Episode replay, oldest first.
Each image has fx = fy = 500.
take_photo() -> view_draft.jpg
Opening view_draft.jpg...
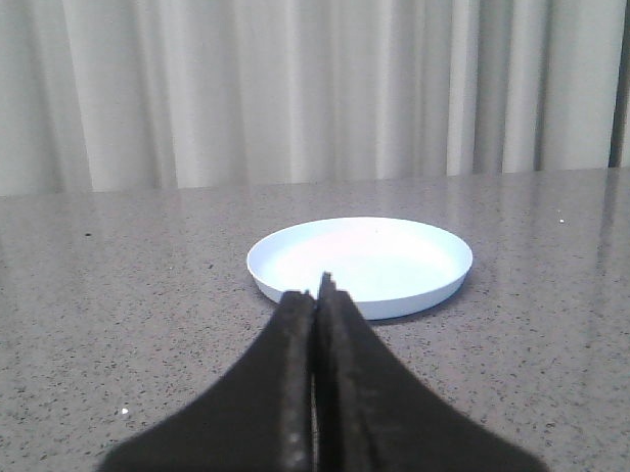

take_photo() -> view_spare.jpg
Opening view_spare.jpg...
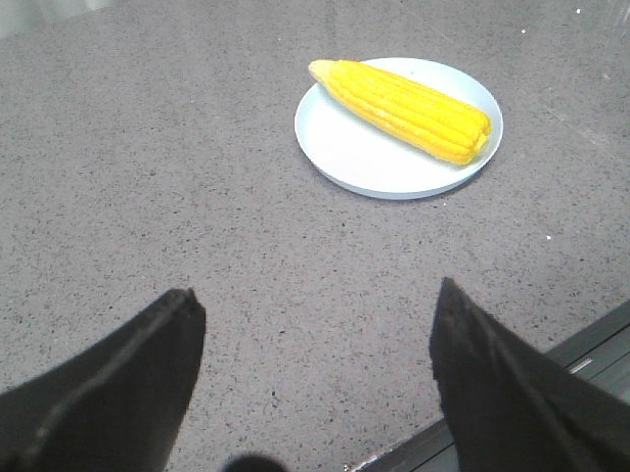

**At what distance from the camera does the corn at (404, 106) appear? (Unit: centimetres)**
41.9 centimetres.

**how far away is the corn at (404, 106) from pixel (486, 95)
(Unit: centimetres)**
9.2 centimetres.

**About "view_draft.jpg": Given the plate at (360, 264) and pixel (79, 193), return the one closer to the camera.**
The plate at (360, 264).

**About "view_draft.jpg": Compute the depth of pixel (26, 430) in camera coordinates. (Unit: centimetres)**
26.4 centimetres.

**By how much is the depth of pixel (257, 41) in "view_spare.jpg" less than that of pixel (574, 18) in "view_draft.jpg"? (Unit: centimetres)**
14.1 centimetres.

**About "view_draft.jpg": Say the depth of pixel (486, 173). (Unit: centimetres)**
77.9 centimetres.

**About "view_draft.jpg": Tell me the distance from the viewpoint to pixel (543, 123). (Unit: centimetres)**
76.8 centimetres.

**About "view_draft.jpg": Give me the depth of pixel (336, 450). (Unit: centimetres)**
7.9 centimetres.

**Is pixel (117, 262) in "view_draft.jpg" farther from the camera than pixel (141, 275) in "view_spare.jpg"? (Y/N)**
Y.

